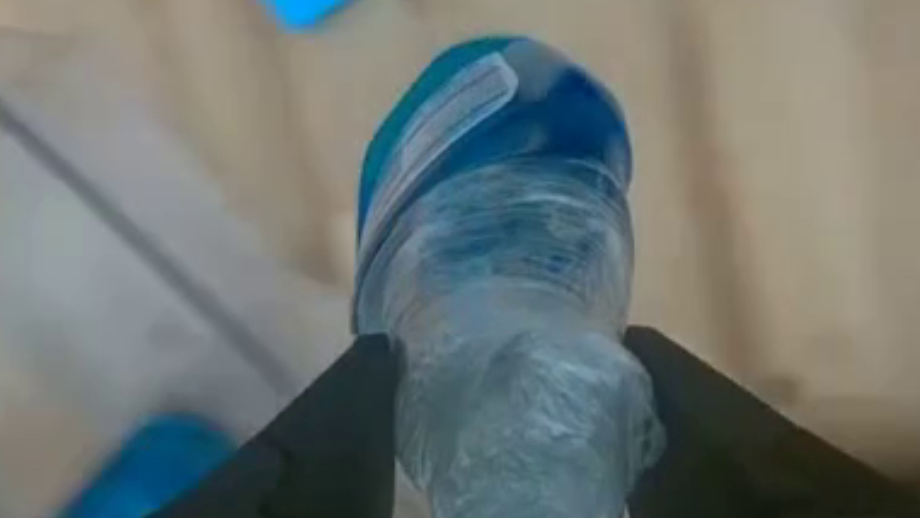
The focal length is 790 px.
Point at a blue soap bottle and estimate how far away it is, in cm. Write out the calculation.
Location: (495, 177)
Edges: (351, 324), (630, 292)
Apparent size = √((630 - 351)² + (324 - 292)²) = 281 px
Actual size ≈ 4.1 cm
Distance from the camera = focal length × actual size / apparent size = 790 × 4.1 / 281 = 11.5 cm
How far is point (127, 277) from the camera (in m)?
0.310
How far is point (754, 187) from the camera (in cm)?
27.6
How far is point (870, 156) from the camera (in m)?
0.269
